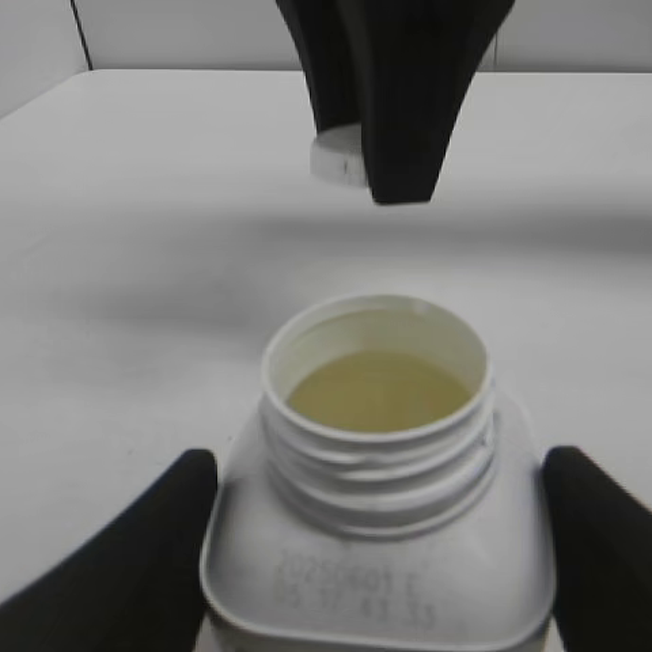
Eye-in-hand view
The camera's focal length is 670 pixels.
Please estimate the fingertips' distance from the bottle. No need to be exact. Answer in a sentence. It measures 3 cm.
